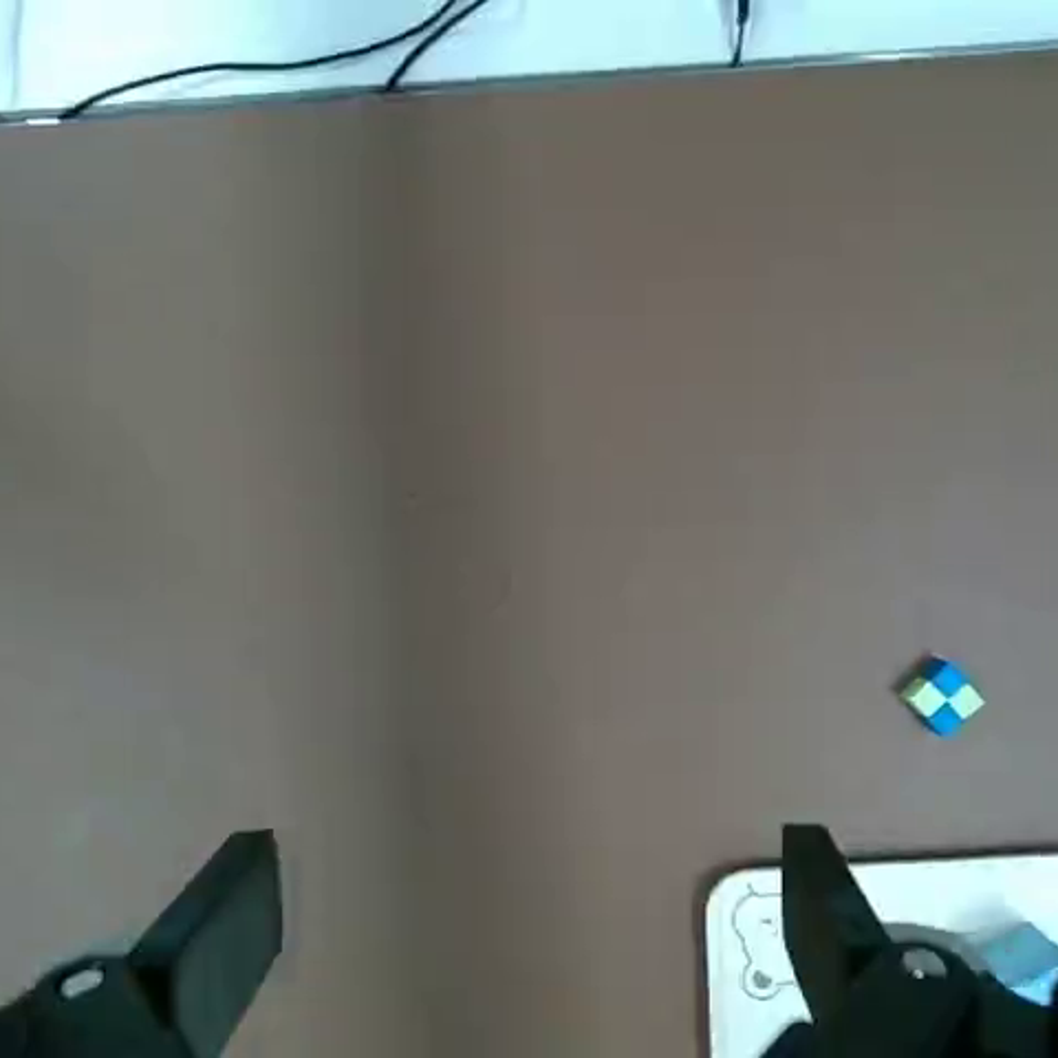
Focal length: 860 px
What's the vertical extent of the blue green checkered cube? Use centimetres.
1.7 cm.
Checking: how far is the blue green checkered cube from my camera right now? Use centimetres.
62.5 cm.
